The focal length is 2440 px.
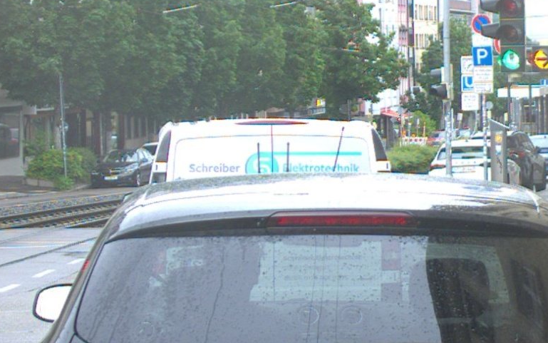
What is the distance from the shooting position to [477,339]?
556 cm

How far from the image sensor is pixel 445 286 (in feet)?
18.5

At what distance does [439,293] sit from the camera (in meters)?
5.53

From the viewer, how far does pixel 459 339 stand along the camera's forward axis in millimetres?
5579

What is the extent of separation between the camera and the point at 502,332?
222 inches
